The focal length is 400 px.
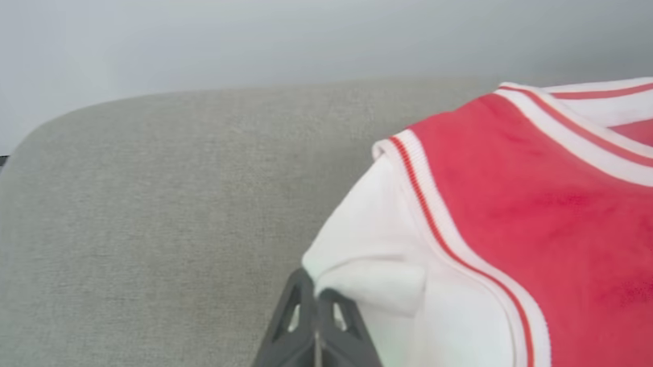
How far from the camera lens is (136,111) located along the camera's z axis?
14.19 inches

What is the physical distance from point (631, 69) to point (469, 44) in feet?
0.667

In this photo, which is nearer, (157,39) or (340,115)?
(340,115)

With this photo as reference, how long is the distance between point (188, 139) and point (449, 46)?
0.321 meters

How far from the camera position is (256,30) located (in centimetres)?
47.5

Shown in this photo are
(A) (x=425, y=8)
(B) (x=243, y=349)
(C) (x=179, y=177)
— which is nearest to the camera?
(B) (x=243, y=349)

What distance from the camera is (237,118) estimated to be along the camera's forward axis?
34.2cm

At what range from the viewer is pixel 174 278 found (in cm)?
27.3

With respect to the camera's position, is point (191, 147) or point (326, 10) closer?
point (191, 147)

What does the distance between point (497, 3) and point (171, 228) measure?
38.9 cm

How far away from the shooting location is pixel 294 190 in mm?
300

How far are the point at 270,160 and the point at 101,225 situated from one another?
0.142 m

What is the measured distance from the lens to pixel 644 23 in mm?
420

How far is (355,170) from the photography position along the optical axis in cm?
30.5

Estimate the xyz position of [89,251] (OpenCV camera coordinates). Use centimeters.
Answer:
(-18.1, 5.2, 29.3)

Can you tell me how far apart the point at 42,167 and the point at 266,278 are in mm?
239

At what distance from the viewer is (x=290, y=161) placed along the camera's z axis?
31.4cm

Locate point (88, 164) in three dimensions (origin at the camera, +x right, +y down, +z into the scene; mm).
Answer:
(-204, -16, 336)

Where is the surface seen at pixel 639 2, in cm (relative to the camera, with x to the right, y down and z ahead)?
(31.6, -18.4, 40.0)

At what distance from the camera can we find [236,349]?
24.4 cm

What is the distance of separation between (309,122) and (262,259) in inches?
4.89

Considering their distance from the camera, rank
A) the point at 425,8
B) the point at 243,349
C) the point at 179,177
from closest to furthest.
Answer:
the point at 243,349
the point at 179,177
the point at 425,8

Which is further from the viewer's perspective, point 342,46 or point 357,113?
point 342,46
